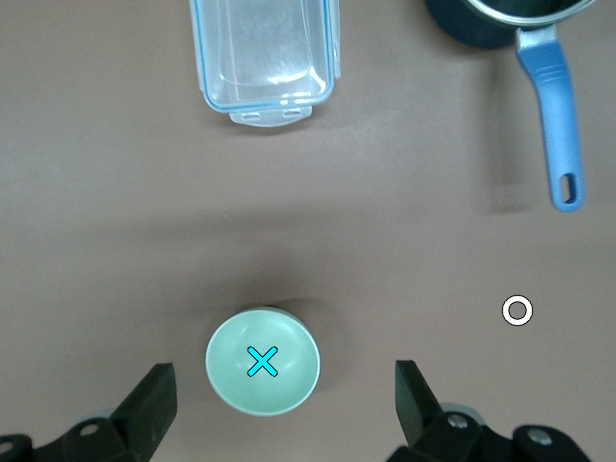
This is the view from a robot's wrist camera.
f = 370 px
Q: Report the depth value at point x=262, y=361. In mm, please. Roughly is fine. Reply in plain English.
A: The distance from the camera to point x=262, y=361 is 477 millimetres.
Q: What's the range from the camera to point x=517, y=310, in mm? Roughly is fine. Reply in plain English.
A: Point x=517, y=310 lies at roughly 460 millimetres from the camera.
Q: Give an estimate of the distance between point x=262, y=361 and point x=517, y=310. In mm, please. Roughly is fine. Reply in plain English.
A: The estimated distance from point x=517, y=310 to point x=262, y=361 is 327 millimetres.
